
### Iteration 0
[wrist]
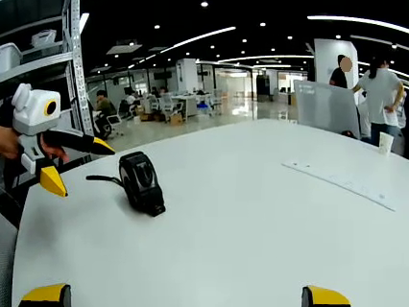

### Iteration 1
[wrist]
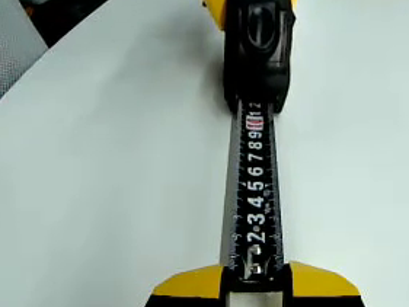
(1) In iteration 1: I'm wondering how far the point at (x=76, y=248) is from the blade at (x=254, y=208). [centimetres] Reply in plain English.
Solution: The distance of the blade at (x=254, y=208) from the point at (x=76, y=248) is about 9.6 cm.
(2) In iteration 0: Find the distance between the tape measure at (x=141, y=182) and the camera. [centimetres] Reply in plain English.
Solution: The tape measure at (x=141, y=182) is at a depth of 29.5 cm.
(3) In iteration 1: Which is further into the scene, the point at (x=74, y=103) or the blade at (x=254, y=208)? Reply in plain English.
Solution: Between the point at (x=74, y=103) and the blade at (x=254, y=208), the one lying at greater depth is the point at (x=74, y=103).
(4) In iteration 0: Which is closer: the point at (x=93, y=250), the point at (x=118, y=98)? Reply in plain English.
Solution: Of the point at (x=93, y=250) and the point at (x=118, y=98), the one in front from the camera's view is the point at (x=93, y=250).
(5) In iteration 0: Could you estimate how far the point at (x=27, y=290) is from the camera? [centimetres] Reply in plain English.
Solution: The point at (x=27, y=290) lies at roughly 13.5 cm from the camera.
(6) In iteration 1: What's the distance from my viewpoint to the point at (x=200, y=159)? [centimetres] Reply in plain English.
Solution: The photo places the point at (x=200, y=159) at a depth of 18.8 cm.
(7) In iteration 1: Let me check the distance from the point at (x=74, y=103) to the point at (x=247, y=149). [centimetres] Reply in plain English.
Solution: distance from the point at (x=74, y=103) to the point at (x=247, y=149) is roughly 16.3 cm
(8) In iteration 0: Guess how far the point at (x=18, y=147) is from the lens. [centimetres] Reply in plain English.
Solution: Looking through the camera, the point at (x=18, y=147) is about 21.8 cm away.
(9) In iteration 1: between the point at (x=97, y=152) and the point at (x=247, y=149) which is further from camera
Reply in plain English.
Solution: In terms of distance to the camera, between the point at (x=97, y=152) and the point at (x=247, y=149) the larger belongs to the point at (x=97, y=152).
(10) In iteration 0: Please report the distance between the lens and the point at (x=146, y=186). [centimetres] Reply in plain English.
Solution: The depth at the point at (x=146, y=186) is 29.8 cm.
